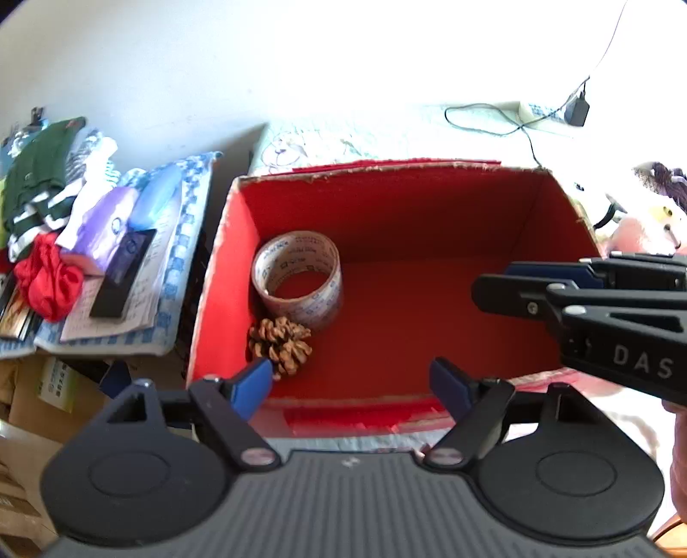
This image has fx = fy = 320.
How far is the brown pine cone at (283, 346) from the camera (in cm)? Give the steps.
Real size ≈ 5.7 cm
Endpoints: (260, 321), (301, 365)
Apparent size = √((301 - 260)² + (365 - 321)²) = 60 px
Distance = focal length · real size / apparent size = 320 · 5.7 / 60 = 30.4 cm
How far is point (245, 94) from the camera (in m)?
0.552
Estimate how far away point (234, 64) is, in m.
0.491
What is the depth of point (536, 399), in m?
0.083
